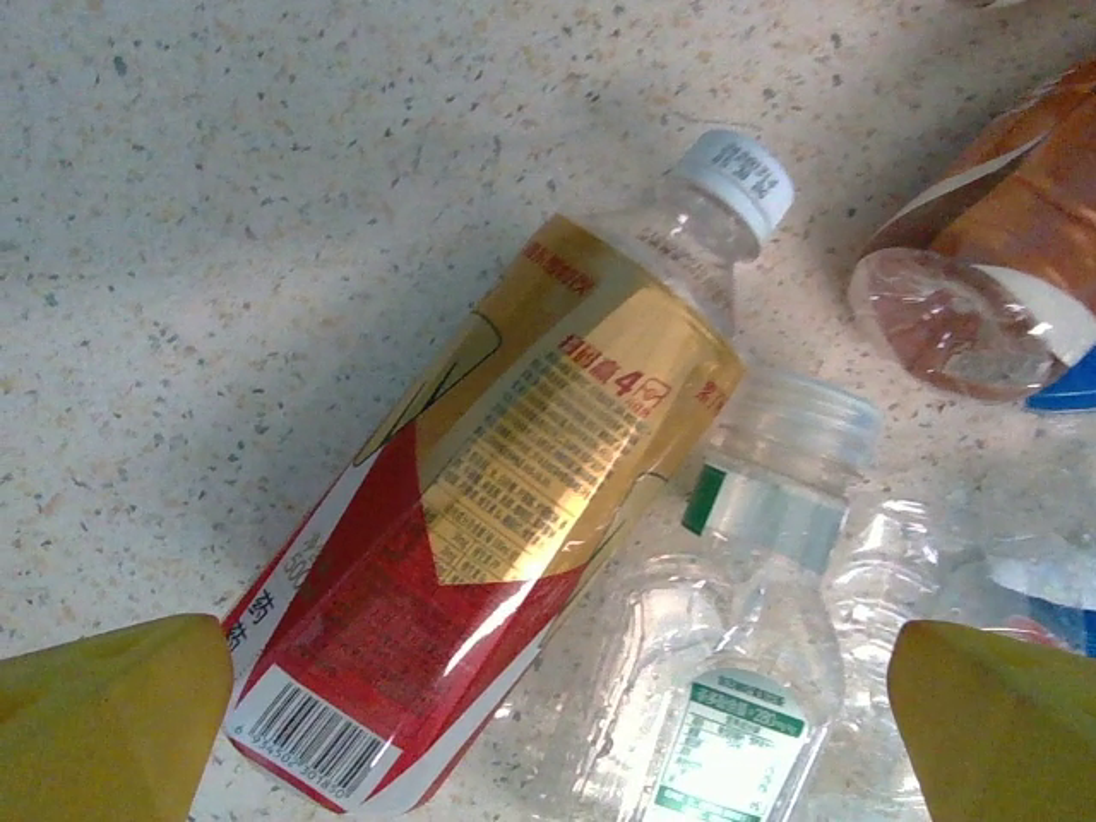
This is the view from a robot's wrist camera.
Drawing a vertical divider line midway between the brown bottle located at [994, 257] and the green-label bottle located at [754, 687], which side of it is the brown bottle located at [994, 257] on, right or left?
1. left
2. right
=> 2. right
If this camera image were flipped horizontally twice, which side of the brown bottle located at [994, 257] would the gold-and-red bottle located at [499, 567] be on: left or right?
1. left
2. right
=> 1. left
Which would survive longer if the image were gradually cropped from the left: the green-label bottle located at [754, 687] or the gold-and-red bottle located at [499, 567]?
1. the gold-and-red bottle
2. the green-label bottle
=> 2. the green-label bottle
